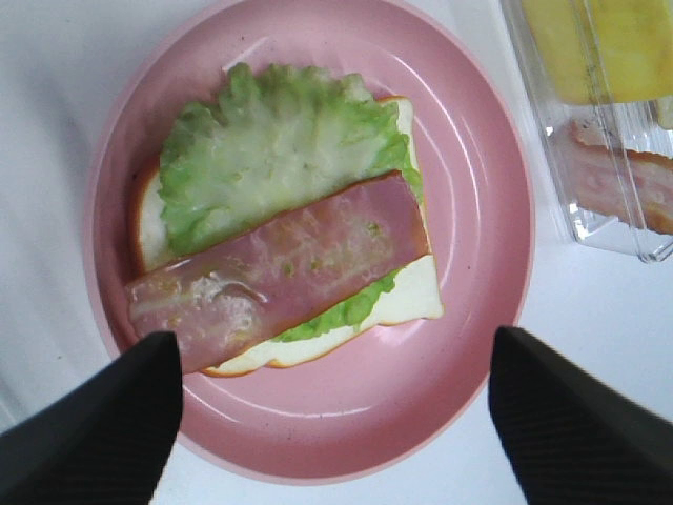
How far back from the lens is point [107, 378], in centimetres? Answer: 9.4 cm
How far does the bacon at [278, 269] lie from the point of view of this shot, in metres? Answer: 0.204 m
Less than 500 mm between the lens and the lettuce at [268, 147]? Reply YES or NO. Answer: YES
